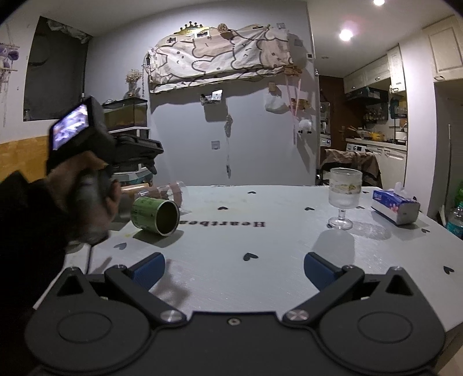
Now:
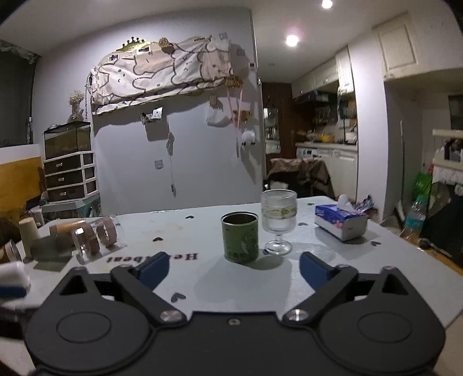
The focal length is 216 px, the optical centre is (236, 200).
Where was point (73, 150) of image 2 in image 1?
[129, 125]
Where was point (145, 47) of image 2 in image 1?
[204, 32]
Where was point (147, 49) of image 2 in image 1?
[205, 34]
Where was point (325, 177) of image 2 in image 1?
[375, 172]
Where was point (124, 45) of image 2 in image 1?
[182, 29]
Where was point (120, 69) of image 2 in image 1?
[179, 52]
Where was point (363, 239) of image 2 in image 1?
[413, 226]
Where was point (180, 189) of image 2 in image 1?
[235, 171]
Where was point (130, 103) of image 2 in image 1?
[189, 83]
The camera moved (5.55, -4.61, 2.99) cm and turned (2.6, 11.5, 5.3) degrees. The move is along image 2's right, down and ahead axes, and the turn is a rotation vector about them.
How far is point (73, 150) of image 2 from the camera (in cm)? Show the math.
Match in image 1: (129, 125)
Lens distortion: too large to triangulate
Depth by eye ~ 101.0 cm
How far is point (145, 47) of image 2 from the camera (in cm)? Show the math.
Match in image 1: (204, 32)
Lens distortion: too large to triangulate
Depth by eye ~ 105.5 cm
